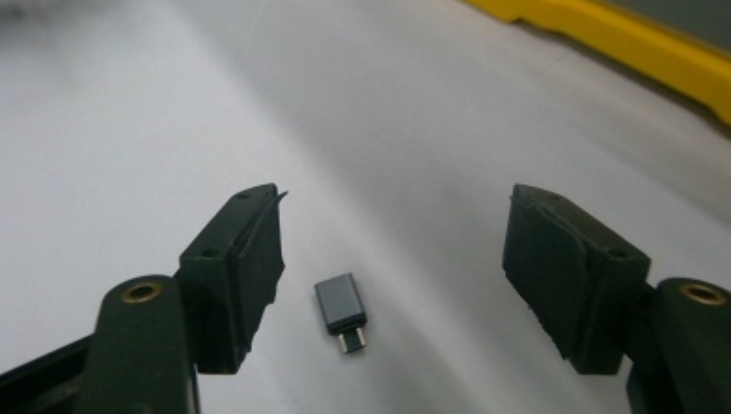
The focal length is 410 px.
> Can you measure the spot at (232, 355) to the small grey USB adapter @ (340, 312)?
69 millimetres
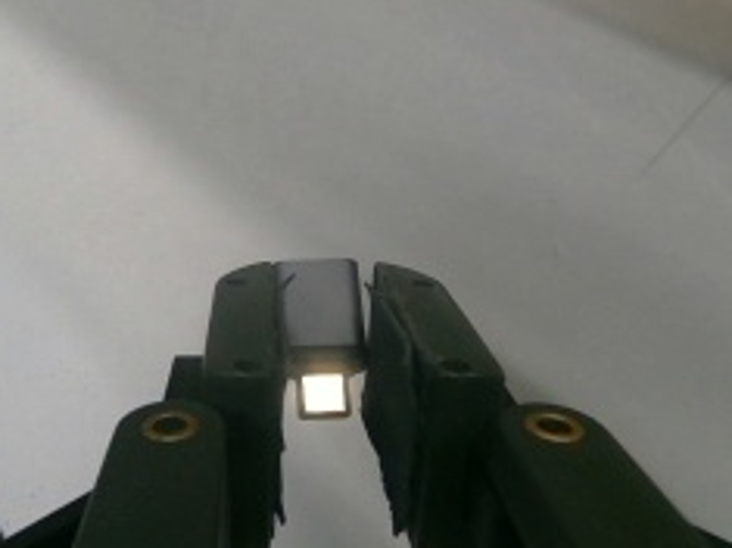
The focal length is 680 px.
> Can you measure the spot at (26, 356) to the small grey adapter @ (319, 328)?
102 millimetres
